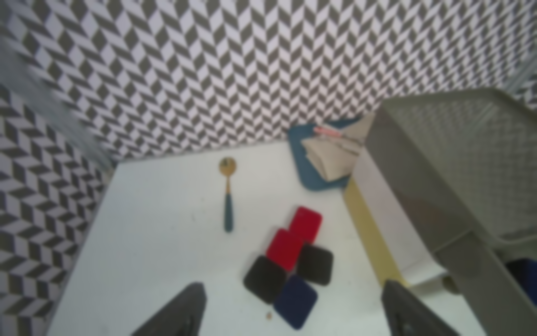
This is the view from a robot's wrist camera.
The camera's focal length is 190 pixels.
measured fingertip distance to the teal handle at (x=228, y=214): 32.3 cm
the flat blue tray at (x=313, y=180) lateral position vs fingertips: 7.6 cm to the right
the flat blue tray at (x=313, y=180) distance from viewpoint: 45.2 cm
